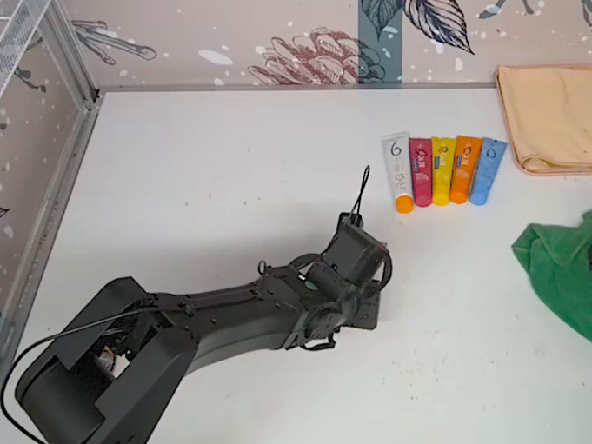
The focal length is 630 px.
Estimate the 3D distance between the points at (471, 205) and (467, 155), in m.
0.094
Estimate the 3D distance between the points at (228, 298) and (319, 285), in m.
0.169
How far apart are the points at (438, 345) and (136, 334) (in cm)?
51.0
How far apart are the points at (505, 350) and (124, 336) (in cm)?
57.3
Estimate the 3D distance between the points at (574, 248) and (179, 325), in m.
0.667
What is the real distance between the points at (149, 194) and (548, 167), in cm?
68.9
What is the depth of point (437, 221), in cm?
104.4
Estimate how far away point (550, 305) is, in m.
0.946
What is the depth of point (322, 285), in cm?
71.9
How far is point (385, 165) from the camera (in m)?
1.111
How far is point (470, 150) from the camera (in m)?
1.116
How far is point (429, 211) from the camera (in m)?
1.039
